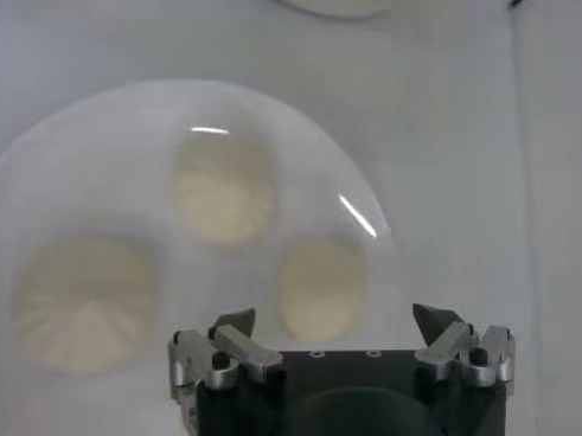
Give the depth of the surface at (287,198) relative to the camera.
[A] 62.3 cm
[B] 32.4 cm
B
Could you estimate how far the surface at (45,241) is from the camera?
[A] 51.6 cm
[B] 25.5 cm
B
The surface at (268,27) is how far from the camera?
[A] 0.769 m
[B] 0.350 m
B
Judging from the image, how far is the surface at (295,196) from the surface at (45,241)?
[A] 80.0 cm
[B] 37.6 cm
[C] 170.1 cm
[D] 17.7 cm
D
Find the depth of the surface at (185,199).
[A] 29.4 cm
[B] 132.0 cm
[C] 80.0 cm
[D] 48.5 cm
A
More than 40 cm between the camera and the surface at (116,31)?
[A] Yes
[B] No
B
